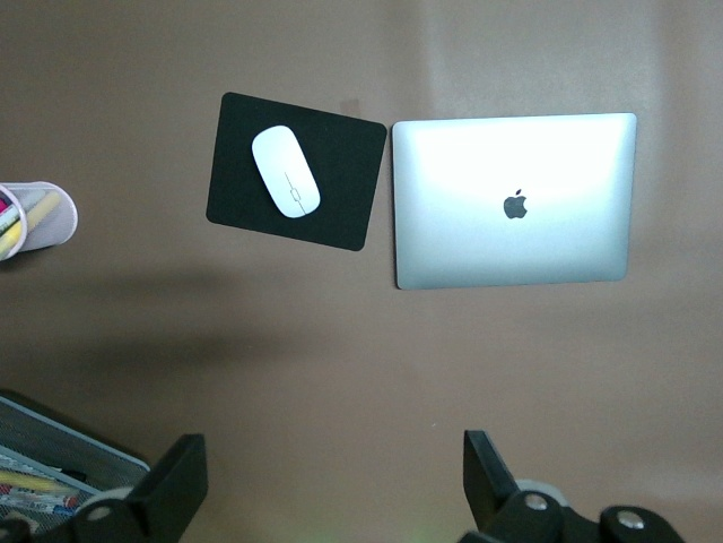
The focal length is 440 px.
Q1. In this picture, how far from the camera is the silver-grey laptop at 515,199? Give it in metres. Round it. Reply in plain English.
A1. Depth: 0.55 m.

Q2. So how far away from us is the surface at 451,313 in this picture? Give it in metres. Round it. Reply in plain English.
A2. Close to 0.59 m.

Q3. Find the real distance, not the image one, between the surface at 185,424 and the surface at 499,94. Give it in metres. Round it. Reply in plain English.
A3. Close to 0.61 m.

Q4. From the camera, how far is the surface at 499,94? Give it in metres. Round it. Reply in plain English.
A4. It's 0.53 m away.

